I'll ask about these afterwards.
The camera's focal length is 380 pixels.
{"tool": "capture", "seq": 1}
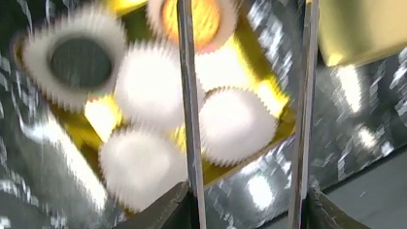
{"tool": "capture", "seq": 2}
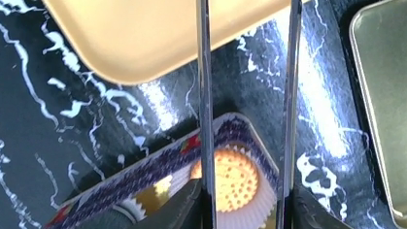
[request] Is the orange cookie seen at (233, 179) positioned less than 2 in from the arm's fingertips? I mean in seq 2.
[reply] Nope.
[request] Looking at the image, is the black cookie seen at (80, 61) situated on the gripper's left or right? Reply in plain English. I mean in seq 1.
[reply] Pretty sure it's left.
